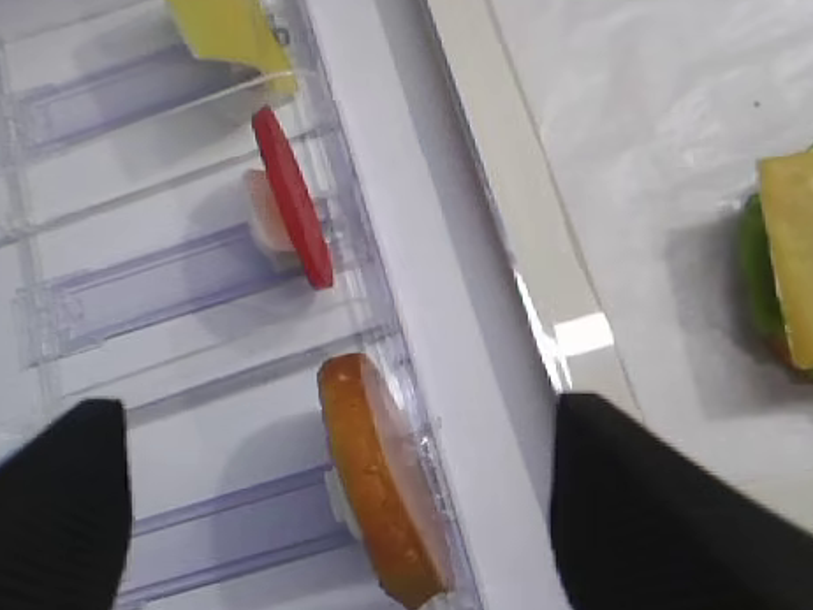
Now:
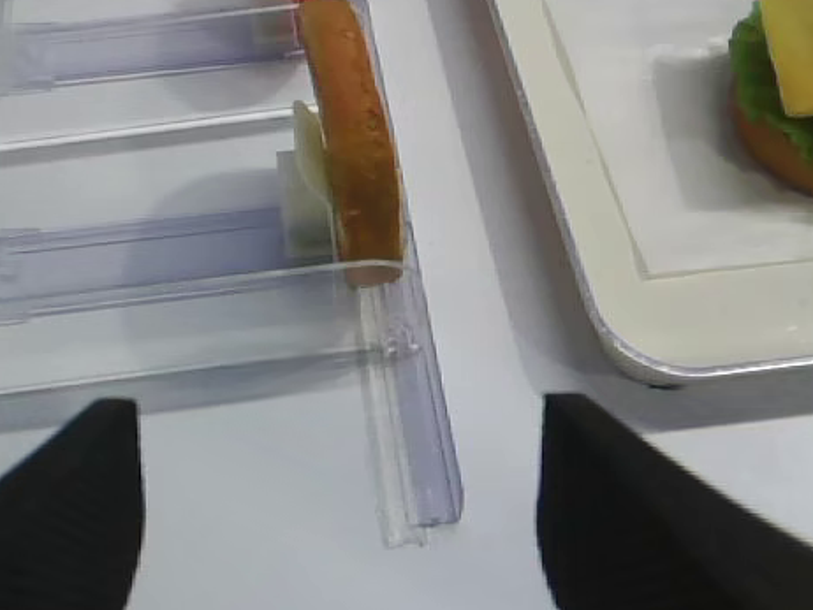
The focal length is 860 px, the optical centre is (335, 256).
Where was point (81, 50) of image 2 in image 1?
[115, 291]
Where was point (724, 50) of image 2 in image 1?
[737, 213]
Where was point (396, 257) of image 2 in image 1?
[447, 586]
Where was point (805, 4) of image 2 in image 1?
[811, 223]
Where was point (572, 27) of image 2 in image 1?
[580, 195]
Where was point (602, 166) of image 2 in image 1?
[624, 371]
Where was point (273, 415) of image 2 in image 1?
out of view
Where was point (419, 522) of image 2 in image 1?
out of view
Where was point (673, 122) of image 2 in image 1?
[688, 309]
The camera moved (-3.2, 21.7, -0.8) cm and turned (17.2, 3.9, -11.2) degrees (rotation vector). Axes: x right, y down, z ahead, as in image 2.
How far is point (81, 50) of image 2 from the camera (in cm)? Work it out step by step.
Same point in image 1: (115, 291)
Lens distortion: small
With the camera's turn undone = (115, 291) rotated by (-17.2, -3.9, 11.2) degrees = (9, 509)
Parallax in y = 509 - 50 = 459 px
Pixels from centre = 509 - 256 = 253 px
Depth = (focal length * move down - pixels from centre * move ahead) / parallax = (860 * 21.7 - 253 * (-0.8)) / 459 = (18662 - (-202.4)) / 459 = 18864.4 / 459 = 41.1 cm
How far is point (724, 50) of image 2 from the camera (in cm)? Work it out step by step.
Same point in image 1: (737, 213)
Lens distortion: small
With the camera's turn undone = (737, 213) rotated by (-17.2, -3.9, 11.2) degrees = (659, 548)
Parallax in y = 548 - 50 = 498 px
Pixels from centre = 548 - 256 = 292 px
Depth = (focal length * move down - pixels from centre * move ahead) / parallax = (860 * 21.7 - 292 * (-0.8)) / 498 = (18662 - (-233.6)) / 498 = 18895.6 / 498 = 37.9 cm
